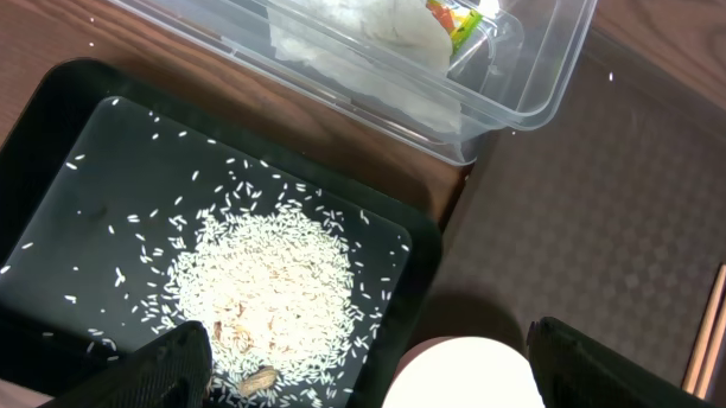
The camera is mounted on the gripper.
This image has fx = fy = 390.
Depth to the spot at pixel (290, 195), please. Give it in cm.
28.7 centimeters
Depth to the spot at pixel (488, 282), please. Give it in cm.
30.6 centimeters
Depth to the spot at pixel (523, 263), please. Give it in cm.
31.2 centimeters
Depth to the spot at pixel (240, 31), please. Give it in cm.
27.6 centimeters
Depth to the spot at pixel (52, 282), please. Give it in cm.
25.6 centimeters
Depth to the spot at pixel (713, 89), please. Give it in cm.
36.3 centimeters
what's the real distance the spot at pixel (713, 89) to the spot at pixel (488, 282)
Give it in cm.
29.9 centimeters
